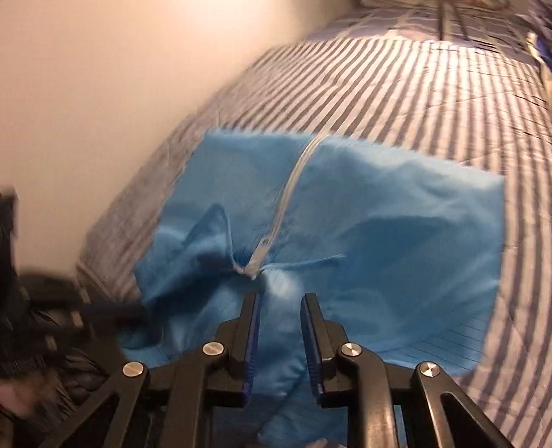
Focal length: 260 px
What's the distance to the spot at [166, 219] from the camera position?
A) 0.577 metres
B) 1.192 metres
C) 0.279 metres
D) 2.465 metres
C
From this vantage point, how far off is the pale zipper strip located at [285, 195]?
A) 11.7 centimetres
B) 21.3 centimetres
B
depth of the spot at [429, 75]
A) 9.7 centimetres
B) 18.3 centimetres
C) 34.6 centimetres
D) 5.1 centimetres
C
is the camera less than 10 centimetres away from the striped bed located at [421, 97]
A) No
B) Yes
A
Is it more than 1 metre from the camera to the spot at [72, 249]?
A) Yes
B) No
B
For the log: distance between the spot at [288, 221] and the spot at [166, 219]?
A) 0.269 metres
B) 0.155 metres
B
